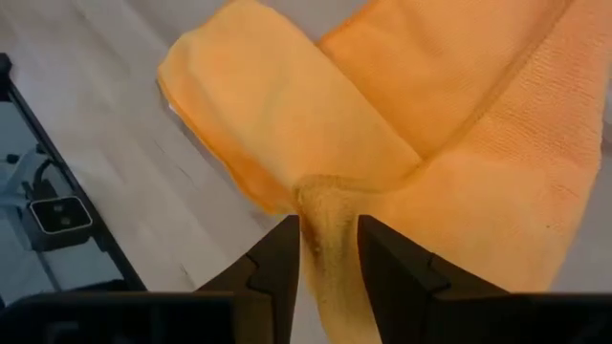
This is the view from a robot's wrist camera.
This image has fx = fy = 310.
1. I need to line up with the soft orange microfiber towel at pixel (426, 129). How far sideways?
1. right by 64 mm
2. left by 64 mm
1.
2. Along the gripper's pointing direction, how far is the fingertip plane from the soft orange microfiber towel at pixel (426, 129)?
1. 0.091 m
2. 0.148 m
1.
